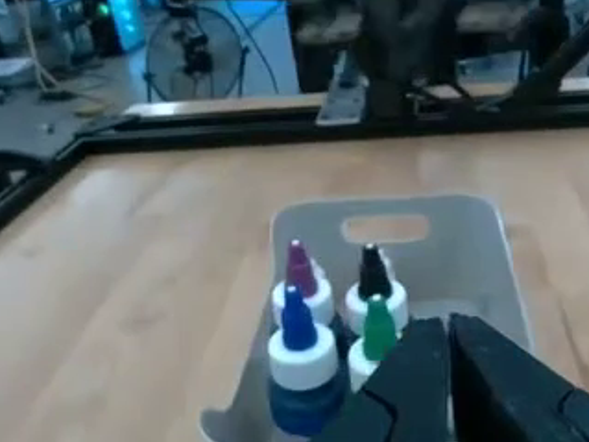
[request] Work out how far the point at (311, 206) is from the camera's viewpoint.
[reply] 38.1 cm
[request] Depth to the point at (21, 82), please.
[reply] 421.2 cm
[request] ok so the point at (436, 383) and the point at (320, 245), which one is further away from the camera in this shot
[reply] the point at (320, 245)
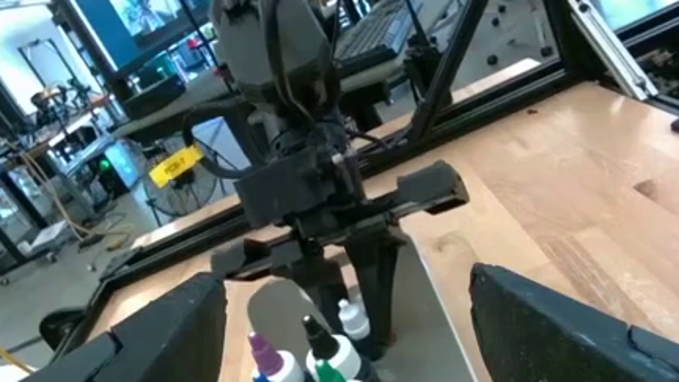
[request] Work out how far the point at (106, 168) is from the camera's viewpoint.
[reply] 448.9 cm
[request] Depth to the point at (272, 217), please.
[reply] 29.4 cm
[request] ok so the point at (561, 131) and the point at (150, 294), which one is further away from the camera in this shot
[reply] the point at (150, 294)
